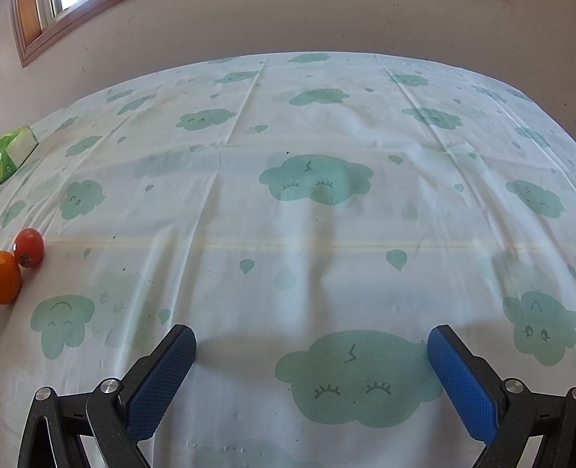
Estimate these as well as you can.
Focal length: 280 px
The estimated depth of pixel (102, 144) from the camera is 261mm.
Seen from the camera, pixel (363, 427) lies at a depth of 86mm.
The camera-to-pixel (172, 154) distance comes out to 217mm.
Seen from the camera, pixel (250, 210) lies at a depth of 165mm.
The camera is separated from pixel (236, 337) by 115mm.
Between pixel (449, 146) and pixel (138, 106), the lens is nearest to pixel (449, 146).
